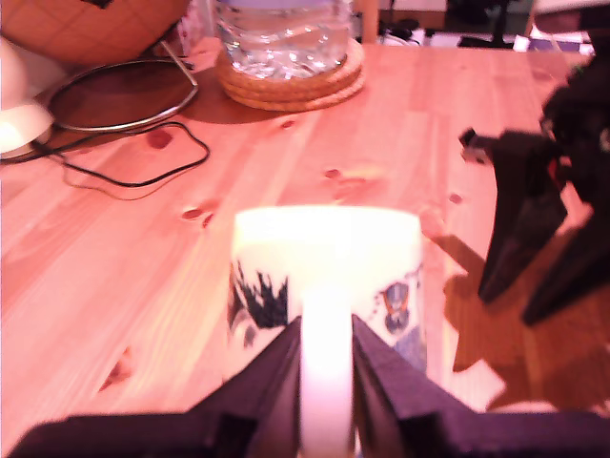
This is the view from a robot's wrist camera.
Comparing how far the point at (499, 72) and the point at (299, 183) are from the camera, the nearer is the point at (299, 183).
Between the point at (457, 35) and the point at (512, 329), the one more in the foreground is the point at (512, 329).
Behind the point at (108, 368), at a greater camera distance, sits the point at (115, 14), by 14.1 centimeters.
The camera depth at the point at (137, 279) is 31.6 centimeters.
The straight-line distance between the point at (499, 72) and the point at (512, 329) is 40.9 centimeters.
Taking depth into account, the point at (115, 14) and the point at (137, 279) are 26.0 centimeters apart.
